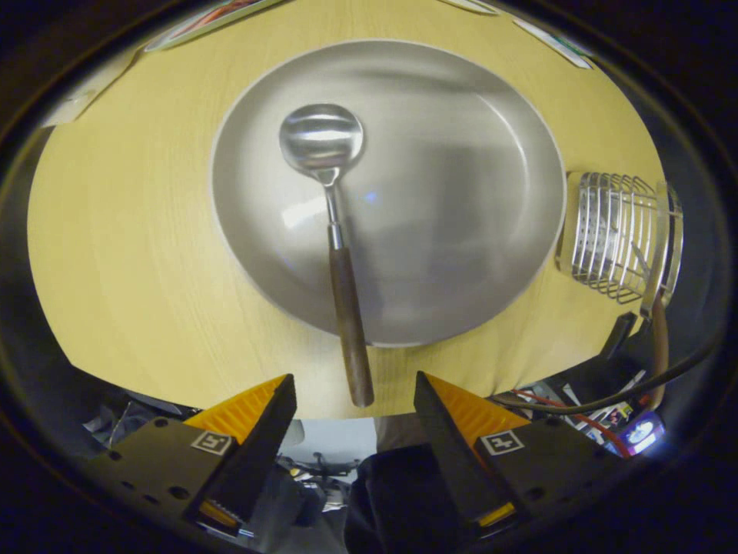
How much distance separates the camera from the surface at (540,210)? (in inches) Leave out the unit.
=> 5.3
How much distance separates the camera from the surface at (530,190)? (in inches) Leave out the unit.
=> 5.3
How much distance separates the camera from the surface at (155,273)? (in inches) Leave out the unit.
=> 5.6
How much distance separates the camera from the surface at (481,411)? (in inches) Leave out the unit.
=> 3.6
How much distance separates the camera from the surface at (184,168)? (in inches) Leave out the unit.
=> 4.7
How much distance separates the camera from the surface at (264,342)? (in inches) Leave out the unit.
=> 6.8
